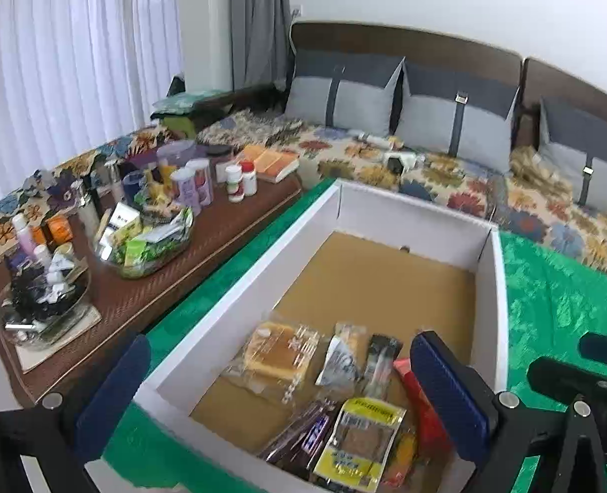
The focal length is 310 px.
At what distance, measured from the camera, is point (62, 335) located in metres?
0.436

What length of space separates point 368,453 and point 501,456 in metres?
0.276

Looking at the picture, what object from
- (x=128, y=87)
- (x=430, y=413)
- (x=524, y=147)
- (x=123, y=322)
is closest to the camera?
(x=430, y=413)

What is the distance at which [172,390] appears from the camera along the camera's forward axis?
263 millimetres

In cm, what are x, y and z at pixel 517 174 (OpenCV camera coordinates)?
(95.6, -31.2, 110.6)

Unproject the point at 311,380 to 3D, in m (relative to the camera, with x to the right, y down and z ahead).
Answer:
(0.011, 0.160, 0.344)

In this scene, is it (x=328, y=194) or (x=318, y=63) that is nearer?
(x=328, y=194)

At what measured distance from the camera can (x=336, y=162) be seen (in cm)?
109.4

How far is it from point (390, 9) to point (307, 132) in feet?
2.808

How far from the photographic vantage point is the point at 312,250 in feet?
1.726

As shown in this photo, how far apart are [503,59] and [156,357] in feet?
5.572

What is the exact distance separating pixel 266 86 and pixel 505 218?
1.396m

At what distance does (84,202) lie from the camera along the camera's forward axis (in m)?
0.599

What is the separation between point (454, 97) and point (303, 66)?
2.528ft

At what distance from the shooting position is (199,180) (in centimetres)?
76.3

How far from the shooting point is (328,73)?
1.346m

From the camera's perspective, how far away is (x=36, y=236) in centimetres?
55.7

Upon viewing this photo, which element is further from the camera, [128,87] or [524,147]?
[128,87]

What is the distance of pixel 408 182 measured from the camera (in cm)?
98.6

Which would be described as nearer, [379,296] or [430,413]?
[430,413]

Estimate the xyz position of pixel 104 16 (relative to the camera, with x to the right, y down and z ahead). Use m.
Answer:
(-1.677, -2.031, 1.697)

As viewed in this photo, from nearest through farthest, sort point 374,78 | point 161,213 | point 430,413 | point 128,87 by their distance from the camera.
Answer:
point 430,413 < point 161,213 < point 374,78 < point 128,87

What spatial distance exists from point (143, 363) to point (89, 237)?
716 mm
